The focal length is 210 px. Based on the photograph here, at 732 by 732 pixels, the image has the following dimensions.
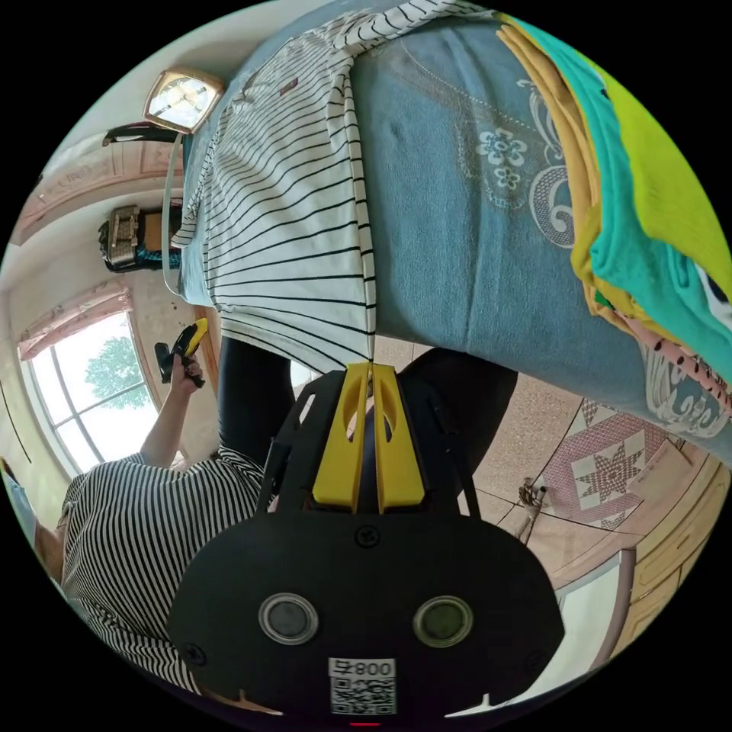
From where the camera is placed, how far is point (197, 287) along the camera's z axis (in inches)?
23.88

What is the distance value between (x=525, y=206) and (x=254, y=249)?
14.83 inches

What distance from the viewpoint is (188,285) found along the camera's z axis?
0.687 meters

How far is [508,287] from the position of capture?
5.25 inches

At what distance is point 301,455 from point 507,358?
0.561 feet

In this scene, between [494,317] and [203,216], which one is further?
[203,216]

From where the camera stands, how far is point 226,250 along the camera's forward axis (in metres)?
0.371

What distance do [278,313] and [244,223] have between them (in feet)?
0.686

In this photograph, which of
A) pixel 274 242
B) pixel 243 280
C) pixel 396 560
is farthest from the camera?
pixel 243 280

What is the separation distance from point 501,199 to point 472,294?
0.082 metres

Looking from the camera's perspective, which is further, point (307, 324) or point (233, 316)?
point (233, 316)

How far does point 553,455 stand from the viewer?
0.639 metres

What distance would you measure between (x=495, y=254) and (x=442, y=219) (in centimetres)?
5.2

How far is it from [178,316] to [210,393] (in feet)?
4.663

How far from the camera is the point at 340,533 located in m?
0.045

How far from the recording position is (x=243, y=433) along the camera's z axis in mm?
437

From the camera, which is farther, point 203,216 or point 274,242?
point 203,216

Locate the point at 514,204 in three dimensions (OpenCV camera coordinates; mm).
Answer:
(109, -124, 107)

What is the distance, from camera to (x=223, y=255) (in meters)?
0.386

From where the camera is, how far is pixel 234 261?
354 mm

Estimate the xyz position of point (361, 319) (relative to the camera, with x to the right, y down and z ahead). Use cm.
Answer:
(-0.7, -5.5, 21.6)

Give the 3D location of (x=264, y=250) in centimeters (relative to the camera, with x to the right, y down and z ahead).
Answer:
(-16.2, -19.0, 28.1)

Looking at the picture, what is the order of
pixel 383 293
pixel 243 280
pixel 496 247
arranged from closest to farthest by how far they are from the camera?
pixel 496 247 → pixel 383 293 → pixel 243 280
